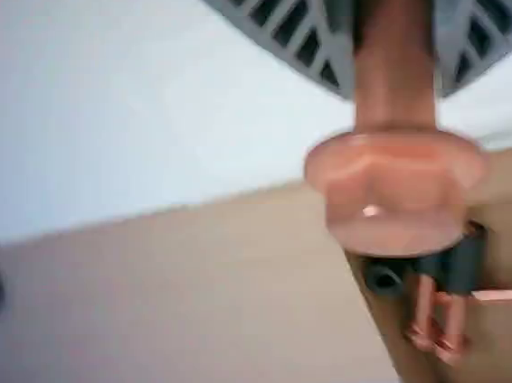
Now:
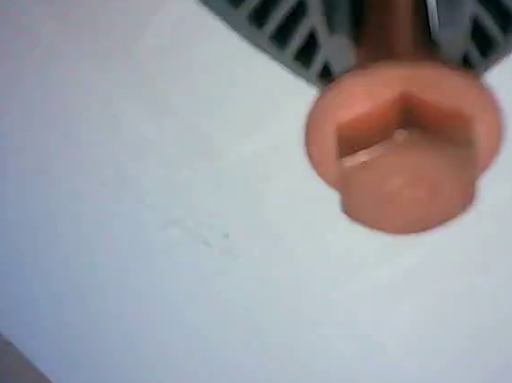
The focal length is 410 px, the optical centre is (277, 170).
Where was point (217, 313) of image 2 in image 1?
out of view
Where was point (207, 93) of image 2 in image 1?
[302, 219]
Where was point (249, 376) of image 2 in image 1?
out of view
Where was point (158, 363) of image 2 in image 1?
out of view
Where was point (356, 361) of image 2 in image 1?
out of view
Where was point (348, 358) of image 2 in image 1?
out of view
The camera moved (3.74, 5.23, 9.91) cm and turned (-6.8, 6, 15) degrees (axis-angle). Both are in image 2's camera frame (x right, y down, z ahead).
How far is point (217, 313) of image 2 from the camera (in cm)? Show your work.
Same point in image 1: out of view, so can't triangulate
Depth ≈ 23.2 cm
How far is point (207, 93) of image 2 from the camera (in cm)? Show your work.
Same point in image 1: (302, 219)
Lens distortion: small
Corrected for the turn = (302, 219) rotated by (6.8, -6, -15) degrees = (265, 168)
Disparity in y = 168 - 93 = 75 px
Pixels from centre = 168 - 170 = -2 px
Depth = (focal length · move down - pixels from centre · move ahead) / disparity = (410 · 5.23 - (-2) · 9.91) / 75 = (2144.3 - (-19.82)) / 75 = 2164.12 / 75 = 28.9 cm
